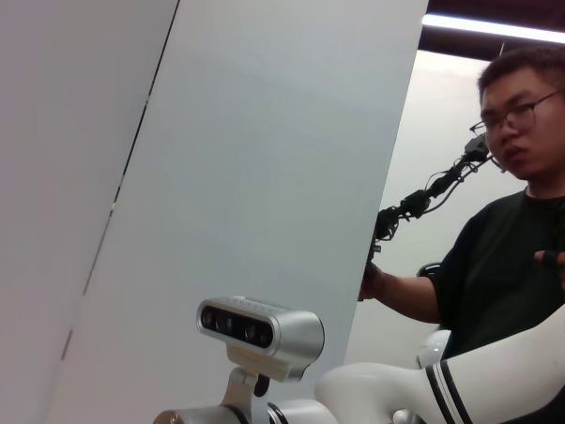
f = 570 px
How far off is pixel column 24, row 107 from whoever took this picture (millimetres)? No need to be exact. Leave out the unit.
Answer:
622
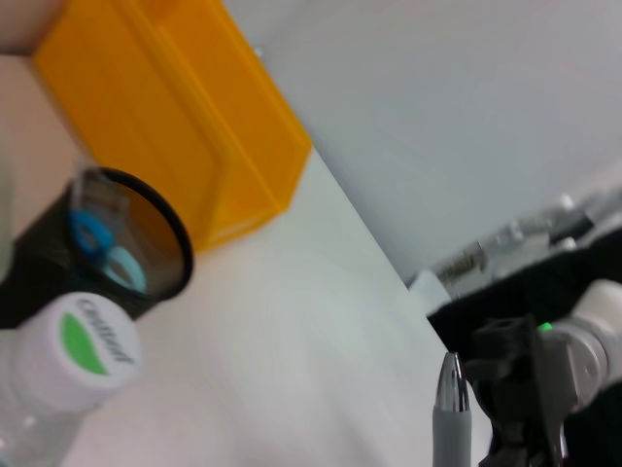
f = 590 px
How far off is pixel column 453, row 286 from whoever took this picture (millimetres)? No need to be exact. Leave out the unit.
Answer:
2489
